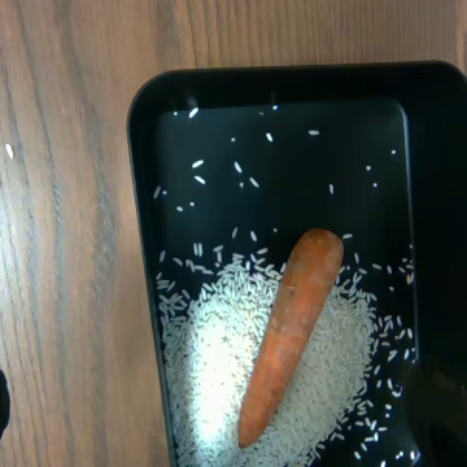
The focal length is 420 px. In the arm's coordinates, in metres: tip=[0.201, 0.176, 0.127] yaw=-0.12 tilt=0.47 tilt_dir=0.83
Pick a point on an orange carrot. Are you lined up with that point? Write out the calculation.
Orange carrot: at (289, 331)
Spot straight below the gripper: (126, 275)
Error right in the picture ~ 0.083 m
Error up in the picture ~ -0.028 m
Picture right, in the arm's axes = (cos(yaw), sin(yaw)) = (cos(-0.12), sin(-0.12)) = (0.993, -0.120)
Picture up, in the arm's axes = (-sin(yaw), cos(yaw)) = (0.120, 0.993)
Move = error right * picture right + error up * picture up = 0.083 * (0.993, -0.120) + (-0.028) * (0.120, 0.993) = (0.079, -0.038) m
Goal = tip + move = (0.201, 0.176) + (0.079, -0.038) = (0.280, 0.138) m
Distance to move = sqrt(0.079**2 + (-0.038)**2) = 0.088 m
Lined up (within 0.02 m)? 0.088 >= 0.02, so no
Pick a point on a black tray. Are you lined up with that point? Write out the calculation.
Black tray: at (147, 193)
Spot straight below the gripper: (126, 275)
Error right in the picture ~ 0.010 m
Error up in the picture ~ 0.044 m
Picture right, in the arm's axes = (cos(yaw), sin(yaw)) = (cos(-0.12), sin(-0.12)) = (0.993, -0.120)
Picture up, in the arm's axes = (-sin(yaw), cos(yaw)) = (0.120, 0.993)
Move = error right * picture right + error up * picture up = 0.010 * (0.993, -0.120) + 0.044 * (0.120, 0.993) = (0.015, 0.042) m
Goal = tip + move = (0.201, 0.176) + (0.015, 0.042) = (0.216, 0.218) m
Distance to move = sqrt(0.015**2 + 0.042**2) = 0.045 m
Lined up (within 0.02 m)? 0.045 >= 0.02, so no
